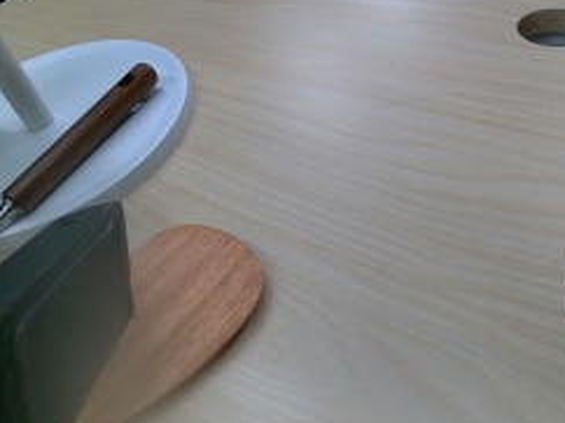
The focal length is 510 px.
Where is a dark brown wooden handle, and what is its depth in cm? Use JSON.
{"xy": [129, 94], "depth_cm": 32.6}
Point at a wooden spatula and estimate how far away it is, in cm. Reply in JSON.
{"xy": [197, 274], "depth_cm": 23.5}
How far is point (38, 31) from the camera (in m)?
0.481
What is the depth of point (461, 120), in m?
0.288
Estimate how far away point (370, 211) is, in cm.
25.4
